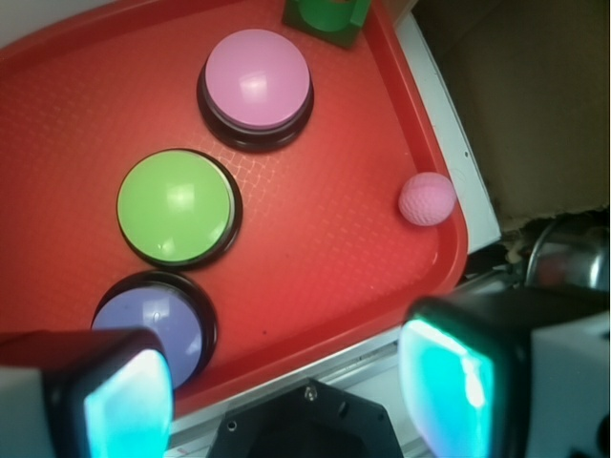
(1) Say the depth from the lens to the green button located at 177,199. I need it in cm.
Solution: The camera is 20.0 centimeters from the green button located at 177,199.
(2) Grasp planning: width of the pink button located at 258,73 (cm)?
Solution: It measures about 7.2 centimeters.
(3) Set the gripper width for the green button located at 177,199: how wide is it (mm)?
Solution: I'd put it at 74 millimeters.
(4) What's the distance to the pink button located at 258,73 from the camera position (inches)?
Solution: Roughly 8.2 inches from the viewpoint.
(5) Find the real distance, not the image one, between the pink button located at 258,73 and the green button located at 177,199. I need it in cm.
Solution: Close to 10.0 centimeters.
